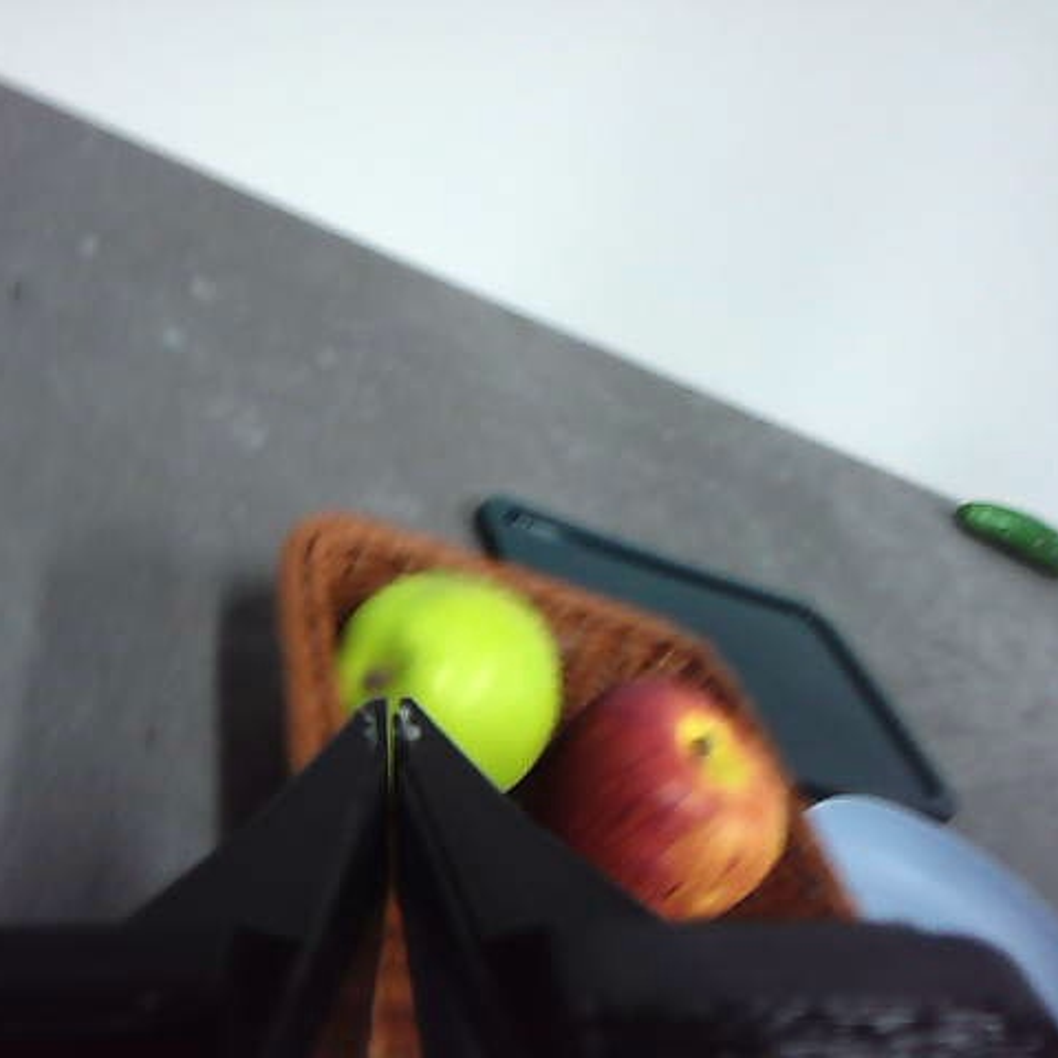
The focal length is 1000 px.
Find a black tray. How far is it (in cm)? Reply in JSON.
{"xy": [827, 715], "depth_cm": 55.1}
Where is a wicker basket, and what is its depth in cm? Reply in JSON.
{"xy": [342, 556], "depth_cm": 33.8}
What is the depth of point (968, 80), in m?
0.789
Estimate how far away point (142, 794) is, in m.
0.298
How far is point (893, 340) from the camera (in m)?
0.944
